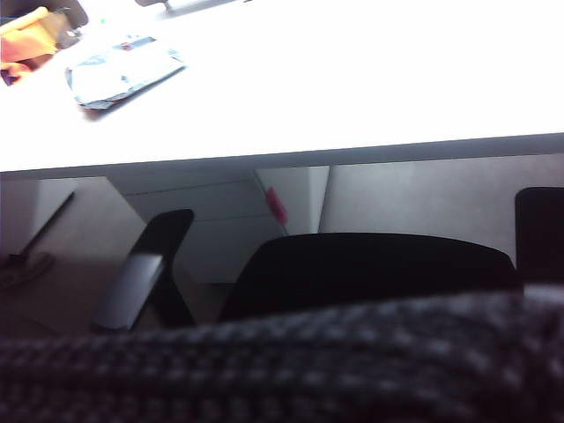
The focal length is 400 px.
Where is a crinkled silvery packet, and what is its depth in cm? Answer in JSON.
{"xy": [124, 71], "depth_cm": 80.8}
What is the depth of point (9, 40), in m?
1.232
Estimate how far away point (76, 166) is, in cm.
66.3
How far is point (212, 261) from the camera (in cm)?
131.4
